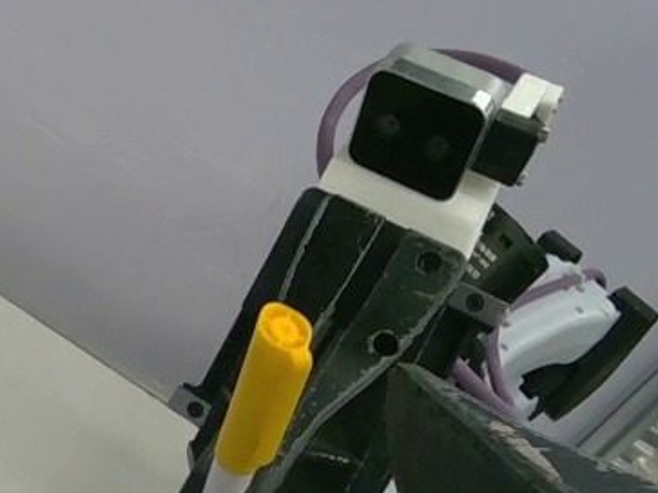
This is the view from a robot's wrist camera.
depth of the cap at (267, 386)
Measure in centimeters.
Around 16 cm.
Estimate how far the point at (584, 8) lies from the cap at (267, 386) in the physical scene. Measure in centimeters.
They're about 64 cm apart.
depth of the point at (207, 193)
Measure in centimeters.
It's about 82 cm away.
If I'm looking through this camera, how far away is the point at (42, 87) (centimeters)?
The point at (42, 87) sits about 80 cm away.
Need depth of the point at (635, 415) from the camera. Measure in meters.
The point at (635, 415) sits about 0.83 m away.
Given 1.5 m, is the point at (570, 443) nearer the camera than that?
yes
